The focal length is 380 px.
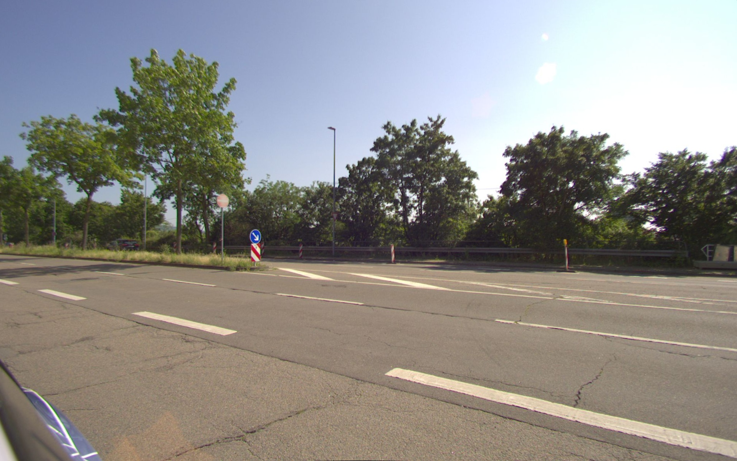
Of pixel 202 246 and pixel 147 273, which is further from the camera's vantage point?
pixel 202 246

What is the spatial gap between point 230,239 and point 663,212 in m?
35.9

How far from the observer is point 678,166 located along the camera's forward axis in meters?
20.3

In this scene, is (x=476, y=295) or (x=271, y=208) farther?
(x=271, y=208)

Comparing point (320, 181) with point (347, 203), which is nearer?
point (347, 203)

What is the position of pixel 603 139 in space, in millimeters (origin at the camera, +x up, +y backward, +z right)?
(4750, -20930, 13137)

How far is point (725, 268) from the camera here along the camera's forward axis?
1710 centimetres

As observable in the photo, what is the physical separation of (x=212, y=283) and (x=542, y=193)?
62.4ft

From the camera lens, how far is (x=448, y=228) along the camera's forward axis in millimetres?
27748

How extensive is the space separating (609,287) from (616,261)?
1212 cm

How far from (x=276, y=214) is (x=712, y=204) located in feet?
110

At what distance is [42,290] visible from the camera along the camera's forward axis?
35.5 ft

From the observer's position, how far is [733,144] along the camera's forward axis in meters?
19.1

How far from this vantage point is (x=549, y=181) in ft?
76.4

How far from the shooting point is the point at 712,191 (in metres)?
19.9

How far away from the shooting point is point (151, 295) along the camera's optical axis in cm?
950

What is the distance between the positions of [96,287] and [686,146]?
2721 cm

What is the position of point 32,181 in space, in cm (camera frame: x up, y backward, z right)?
(460, -3839, -3311)

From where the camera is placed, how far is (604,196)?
21468mm

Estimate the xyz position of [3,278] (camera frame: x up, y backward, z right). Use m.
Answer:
(-1.81, -14.45, -13.57)

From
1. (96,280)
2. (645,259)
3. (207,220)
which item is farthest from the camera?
(207,220)

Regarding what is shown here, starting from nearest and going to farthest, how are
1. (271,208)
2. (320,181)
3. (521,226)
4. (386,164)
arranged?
1. (521,226)
2. (386,164)
3. (320,181)
4. (271,208)

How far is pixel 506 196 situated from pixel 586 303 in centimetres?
1745
